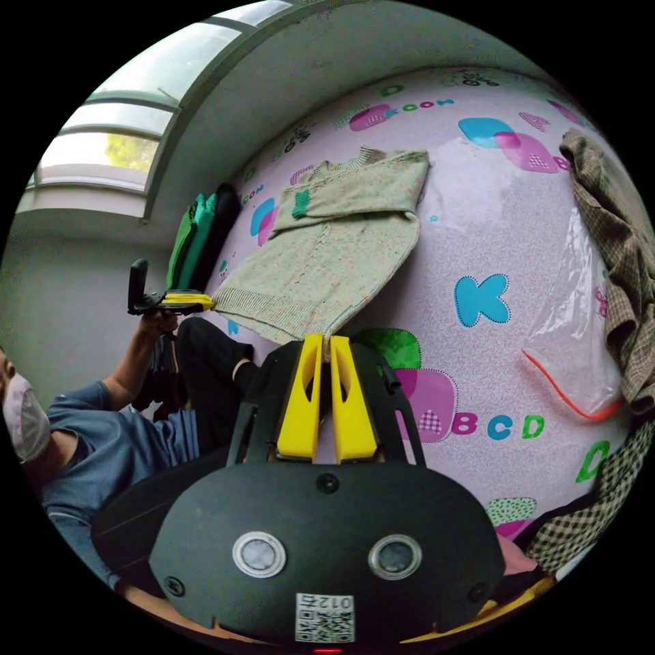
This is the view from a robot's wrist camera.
1. What is the depth value of the spot at (233, 233) (millimeters)? Answer in a sentence.
The spot at (233, 233) lies at roughly 643mm from the camera.
2. What is the depth value of the spot at (201, 379) (millimeters)? Answer in a sentence.
The spot at (201, 379) lies at roughly 466mm from the camera.
3. What is the depth value of the spot at (492, 332) (millimeters)? Answer in a sentence.
The spot at (492, 332) lies at roughly 200mm from the camera.
4. What is the depth value of the spot at (366, 411) (millimeters)? Answer in a sentence.
The spot at (366, 411) lies at roughly 71mm from the camera.
5. What is the depth value of the spot at (217, 391) (millimeters)? Answer in a sentence.
The spot at (217, 391) lies at roughly 454mm from the camera.
